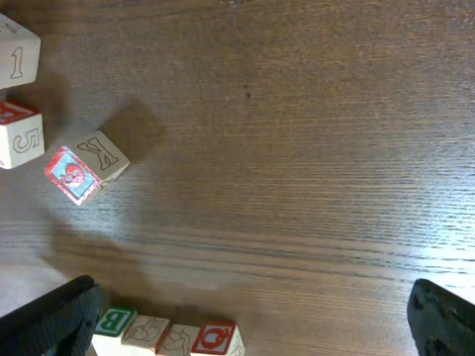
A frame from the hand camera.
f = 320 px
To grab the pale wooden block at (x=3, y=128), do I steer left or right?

left

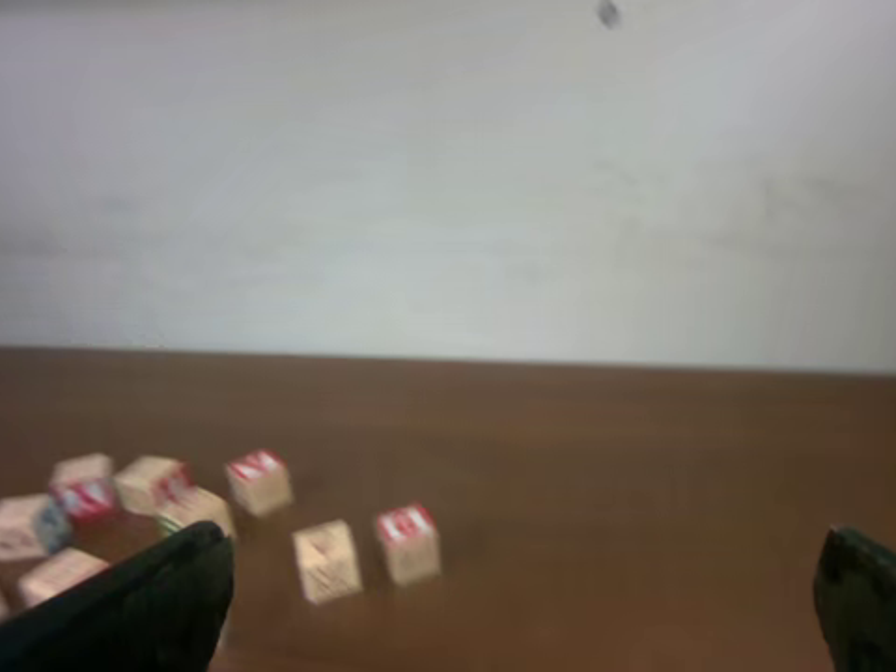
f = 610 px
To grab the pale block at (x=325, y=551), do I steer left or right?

left

